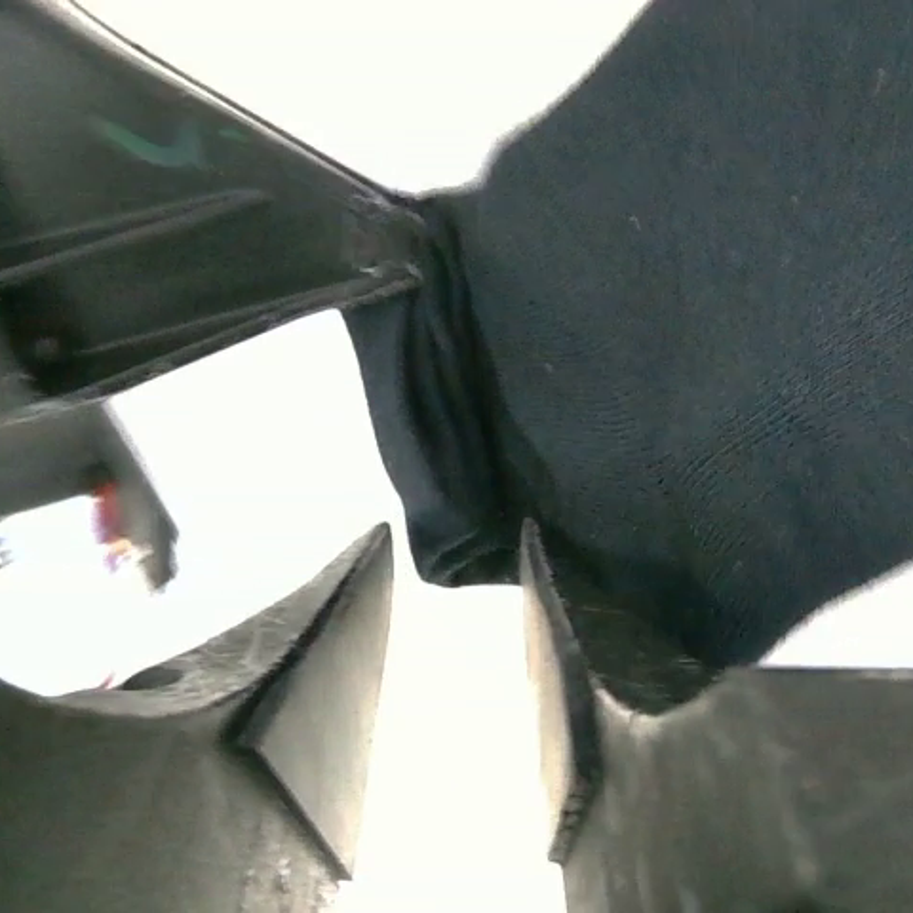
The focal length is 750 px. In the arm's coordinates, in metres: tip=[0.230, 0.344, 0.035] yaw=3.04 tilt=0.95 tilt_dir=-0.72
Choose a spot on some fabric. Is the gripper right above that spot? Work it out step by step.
Fabric: pixel (738, 331)
Going straight down, the gripper lands at: (480, 534)
Offset right in the picture ≈ 0.045 m
Offset up in the picture ≈ 0.049 m
Picture right, in the arm's axes = (cos(yaw), sin(yaw)) = (cos(3.04), sin(3.04)) = (-0.995, 0.101)
Picture up, in the arm's axes = (-sin(yaw), cos(yaw)) = (-0.101, -0.995)
Move = offset right · picture right + offset up · picture up = 0.045 · (-0.995, 0.101) + 0.049 · (-0.101, -0.995) = (-0.050, -0.044) m
Target = tip + move = (0.230, 0.344) + (-0.050, -0.044) = (0.180, 0.300) m
Distance to move = √((-0.050)² + (-0.044)²) = 0.067 m
Lined up (within 0.02 m)? 0.067 ≥ 0.02, so no
